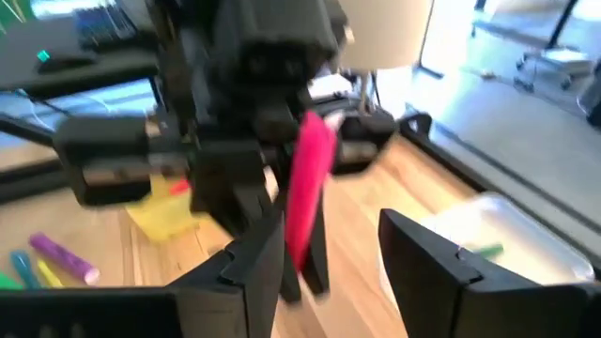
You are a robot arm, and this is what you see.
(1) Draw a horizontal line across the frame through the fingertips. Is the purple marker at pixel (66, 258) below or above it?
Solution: In the frame, the purple marker at pixel (66, 258) is below the fingertips.
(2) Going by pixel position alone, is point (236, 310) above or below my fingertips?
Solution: Point (236, 310) appears below the fingertips in the picture.
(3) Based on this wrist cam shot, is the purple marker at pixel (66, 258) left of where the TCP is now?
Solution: Yes
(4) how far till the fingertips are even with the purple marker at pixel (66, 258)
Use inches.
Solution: Around 8.4 inches to go.
